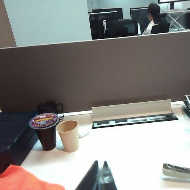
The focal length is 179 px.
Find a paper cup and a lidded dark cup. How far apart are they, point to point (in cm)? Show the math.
Paper cup: pixel (68, 135), depth: about 59.0 cm
Lidded dark cup: pixel (45, 130), depth: about 59.2 cm
Offset across the image: about 7.7 cm
Depth offset = 59.2 - 59.0 = 0.2 cm
Total distance = sqrt(offset across the image^2 + depth offset^2) = sqrt(7.7^2 + 0.2^2) = 7.7 cm
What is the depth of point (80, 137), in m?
0.699
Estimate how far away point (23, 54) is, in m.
0.724
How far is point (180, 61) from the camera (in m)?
0.788
